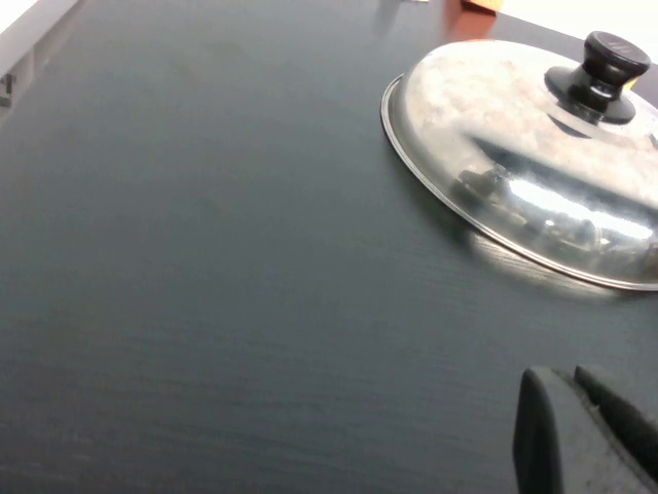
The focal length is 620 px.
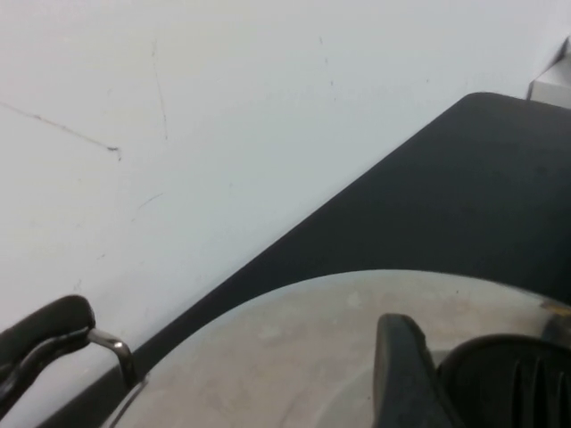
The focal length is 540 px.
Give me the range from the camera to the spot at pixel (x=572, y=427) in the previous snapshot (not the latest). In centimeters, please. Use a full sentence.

Judging by eye, the spot at pixel (x=572, y=427) in the previous snapshot (not the latest) is 8.7 cm from the camera.

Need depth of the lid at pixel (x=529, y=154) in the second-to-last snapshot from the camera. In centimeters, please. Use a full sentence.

The scene depth at the lid at pixel (x=529, y=154) in the second-to-last snapshot is 32.4 cm.

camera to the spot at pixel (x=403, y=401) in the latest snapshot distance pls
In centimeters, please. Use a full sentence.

The camera is separated from the spot at pixel (x=403, y=401) in the latest snapshot by 7.8 cm.

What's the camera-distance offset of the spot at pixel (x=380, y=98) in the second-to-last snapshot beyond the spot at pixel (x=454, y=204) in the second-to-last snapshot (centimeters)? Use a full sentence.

The camera's distance to the spot at pixel (x=380, y=98) in the second-to-last snapshot is greater than its distance to the spot at pixel (x=454, y=204) in the second-to-last snapshot by 7.3 cm.

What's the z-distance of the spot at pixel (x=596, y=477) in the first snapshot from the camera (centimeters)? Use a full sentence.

Seen from the camera, the spot at pixel (x=596, y=477) in the first snapshot lies at a depth of 7.6 cm.

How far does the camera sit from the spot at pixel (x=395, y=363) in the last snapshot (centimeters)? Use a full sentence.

Measured from the camera, the spot at pixel (x=395, y=363) in the last snapshot is 8.9 cm away.

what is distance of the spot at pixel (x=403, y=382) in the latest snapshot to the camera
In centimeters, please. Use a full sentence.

Seen from the camera, the spot at pixel (x=403, y=382) in the latest snapshot lies at a depth of 8.3 cm.

